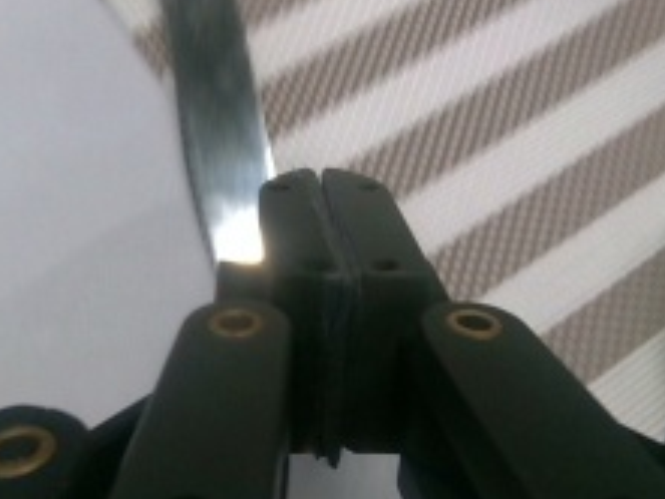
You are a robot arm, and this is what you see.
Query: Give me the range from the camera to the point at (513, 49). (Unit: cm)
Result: 13.7 centimeters from the camera.
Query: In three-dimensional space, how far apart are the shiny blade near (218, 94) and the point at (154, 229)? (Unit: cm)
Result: Estimated: 2.9 centimeters.
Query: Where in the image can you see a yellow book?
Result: I don't see any yellow book in this image.
